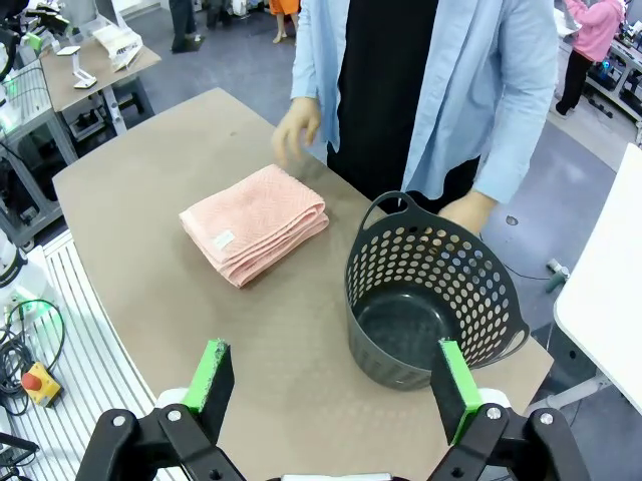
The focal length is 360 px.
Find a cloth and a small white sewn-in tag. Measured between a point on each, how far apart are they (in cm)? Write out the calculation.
Cloth: at (246, 225), depth ~ 67.3 cm
Small white sewn-in tag: at (226, 235), depth ~ 65.5 cm
Gap across the image ~ 4.0 cm
Depth gap = 67.3 - 65.5 = 1.8 cm
Distance = sqrt(gap across the image**2 + depth gap**2) = sqrt(4.0**2 + 1.8**2) = 4.4 cm
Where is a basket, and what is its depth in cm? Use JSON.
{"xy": [424, 283], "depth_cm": 62.6}
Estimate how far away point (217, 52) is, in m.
3.09
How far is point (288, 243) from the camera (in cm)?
69.4
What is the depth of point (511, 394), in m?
0.56
